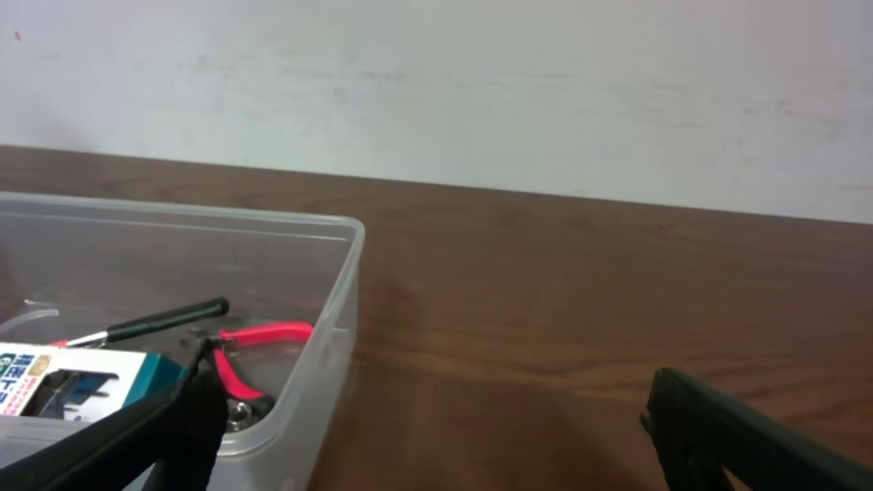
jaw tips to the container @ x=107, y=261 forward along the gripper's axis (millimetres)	241
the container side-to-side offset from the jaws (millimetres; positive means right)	-264
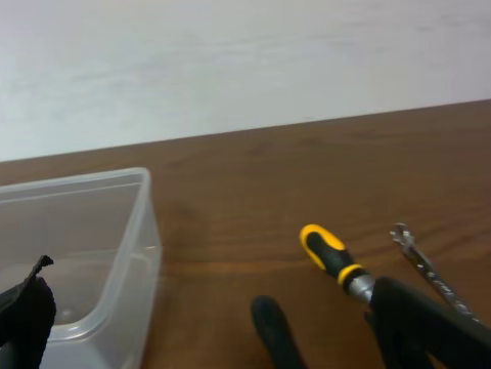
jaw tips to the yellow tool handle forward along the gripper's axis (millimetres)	178
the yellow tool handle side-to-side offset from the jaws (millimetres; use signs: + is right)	104
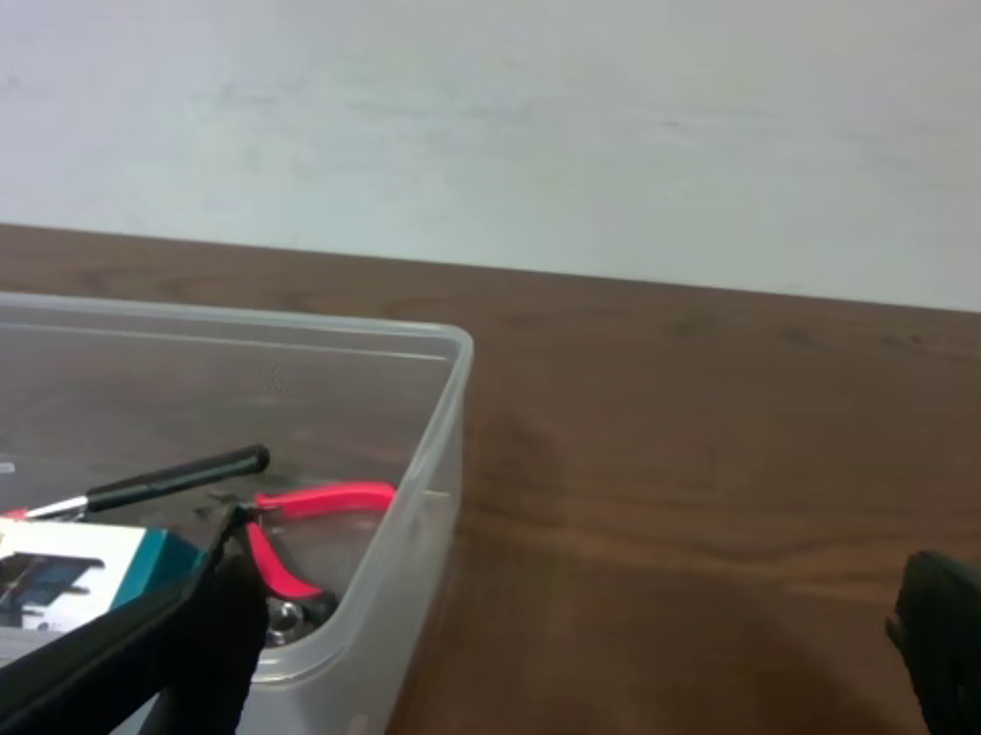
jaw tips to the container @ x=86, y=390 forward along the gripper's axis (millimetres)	241
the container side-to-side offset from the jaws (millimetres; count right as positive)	-263
